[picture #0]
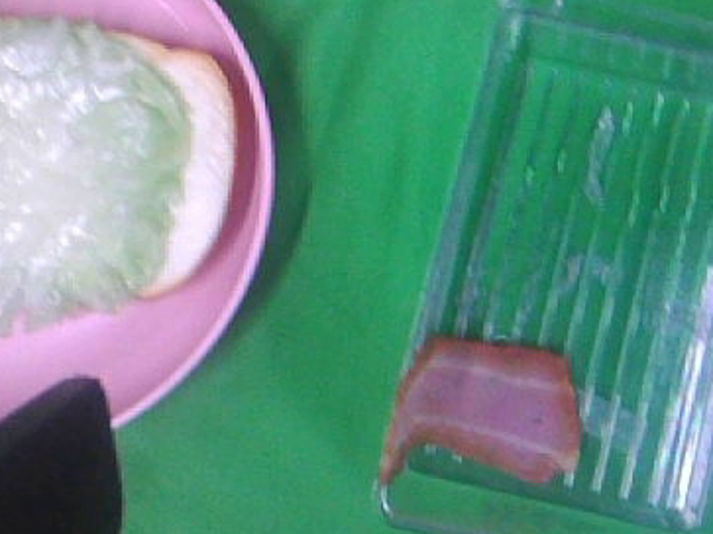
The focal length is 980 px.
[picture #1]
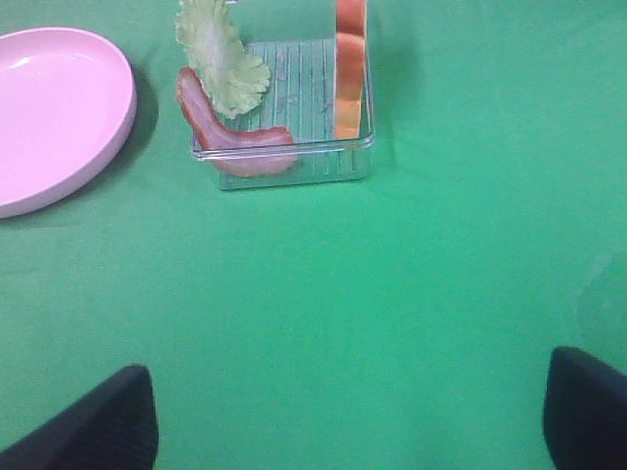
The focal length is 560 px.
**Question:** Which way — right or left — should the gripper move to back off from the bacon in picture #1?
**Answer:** Right

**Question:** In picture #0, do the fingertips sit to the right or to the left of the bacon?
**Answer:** Left

